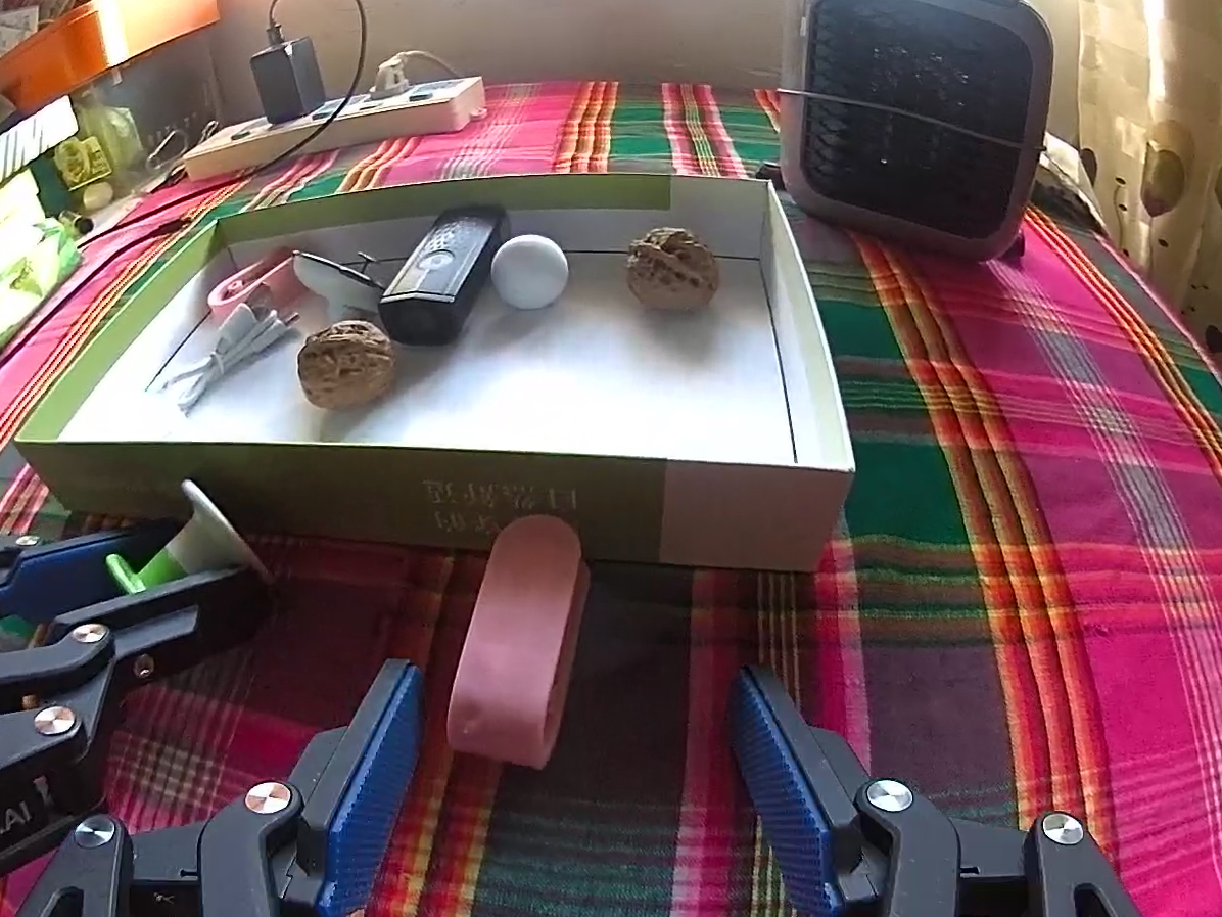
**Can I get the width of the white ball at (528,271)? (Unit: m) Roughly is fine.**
About 0.03 metres across.

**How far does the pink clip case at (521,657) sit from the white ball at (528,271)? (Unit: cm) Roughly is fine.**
About 14 centimetres.

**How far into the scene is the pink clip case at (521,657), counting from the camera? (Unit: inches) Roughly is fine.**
The depth is 4 inches.

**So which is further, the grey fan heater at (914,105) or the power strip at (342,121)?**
It would be the power strip.

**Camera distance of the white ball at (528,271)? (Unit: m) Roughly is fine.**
Around 0.20 metres.

